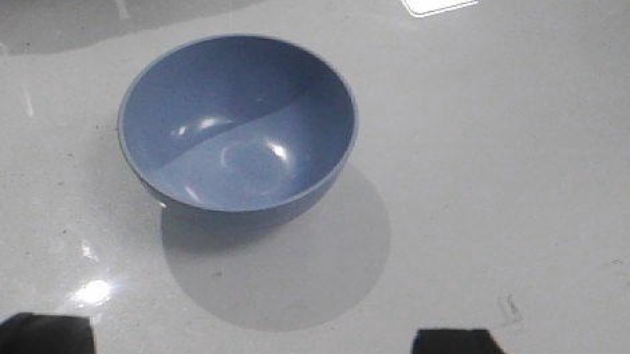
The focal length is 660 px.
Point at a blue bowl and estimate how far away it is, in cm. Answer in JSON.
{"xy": [237, 124], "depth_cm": 43.1}
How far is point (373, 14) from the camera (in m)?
0.503
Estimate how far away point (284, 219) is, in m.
0.355
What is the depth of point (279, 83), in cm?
41.9
